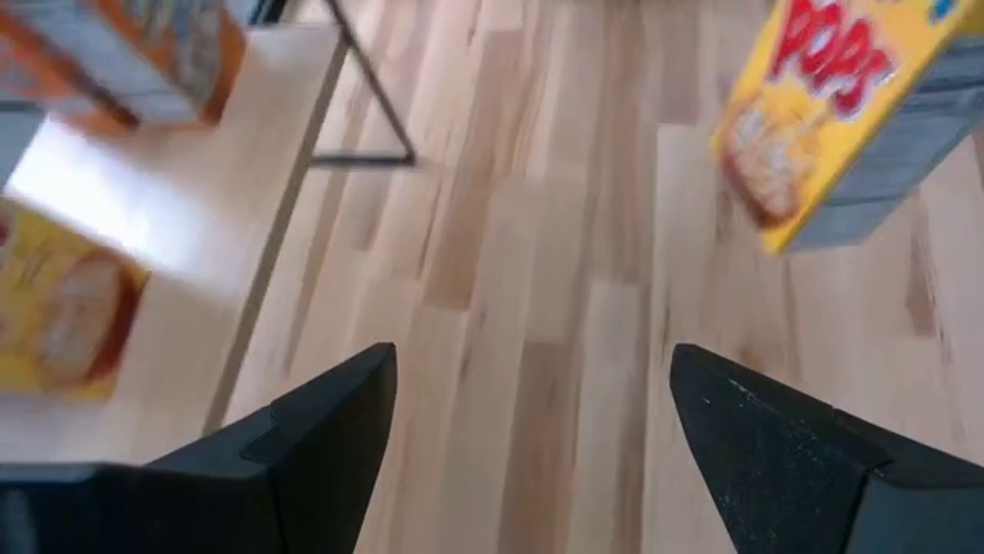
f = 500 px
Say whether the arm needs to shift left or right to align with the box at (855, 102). right
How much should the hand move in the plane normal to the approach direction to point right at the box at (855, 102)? right by 112 millimetres, then up by 55 millimetres
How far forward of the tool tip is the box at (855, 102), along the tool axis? 81 millimetres
